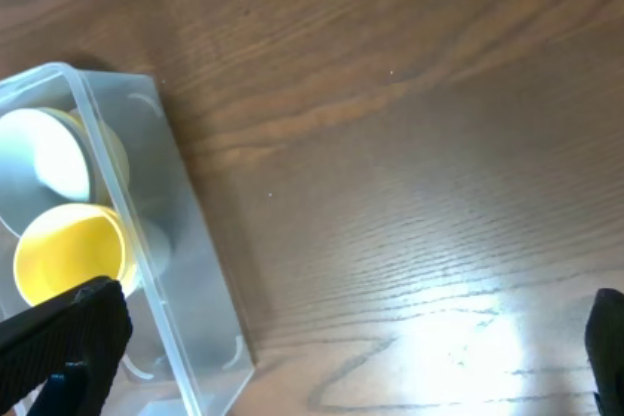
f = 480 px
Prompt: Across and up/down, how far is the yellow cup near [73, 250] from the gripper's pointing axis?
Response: left by 21.3 cm, then down by 15.2 cm

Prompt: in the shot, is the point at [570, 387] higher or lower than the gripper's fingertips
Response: lower

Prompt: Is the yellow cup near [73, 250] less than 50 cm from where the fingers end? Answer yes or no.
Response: yes

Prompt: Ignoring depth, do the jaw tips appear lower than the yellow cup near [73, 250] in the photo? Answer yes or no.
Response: yes

